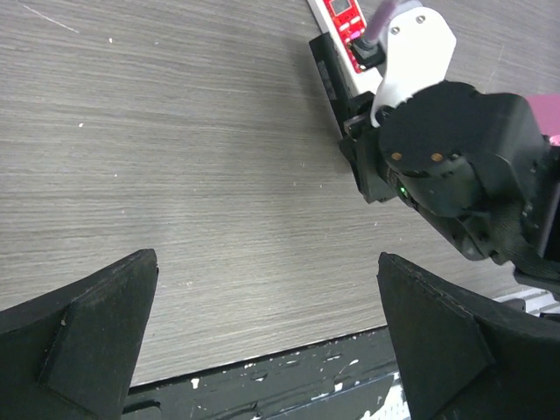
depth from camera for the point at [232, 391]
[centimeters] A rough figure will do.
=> 36 cm
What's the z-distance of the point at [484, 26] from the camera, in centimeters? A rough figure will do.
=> 57 cm
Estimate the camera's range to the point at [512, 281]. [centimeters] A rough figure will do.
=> 64 cm
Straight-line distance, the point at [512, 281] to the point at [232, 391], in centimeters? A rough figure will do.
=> 52 cm
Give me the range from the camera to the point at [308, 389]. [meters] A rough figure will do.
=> 0.41 m
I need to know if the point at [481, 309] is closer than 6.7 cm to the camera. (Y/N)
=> N
